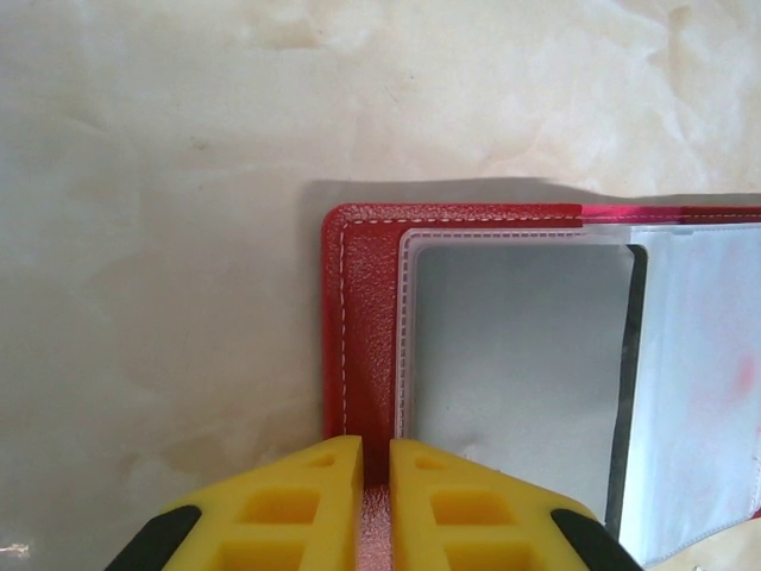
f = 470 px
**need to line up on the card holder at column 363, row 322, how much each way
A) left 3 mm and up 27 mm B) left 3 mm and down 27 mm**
A

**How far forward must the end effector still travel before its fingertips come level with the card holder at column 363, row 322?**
8 mm

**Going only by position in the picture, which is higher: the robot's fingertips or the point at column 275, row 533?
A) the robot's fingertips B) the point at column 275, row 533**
A

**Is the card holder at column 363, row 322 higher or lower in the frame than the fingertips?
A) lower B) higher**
B

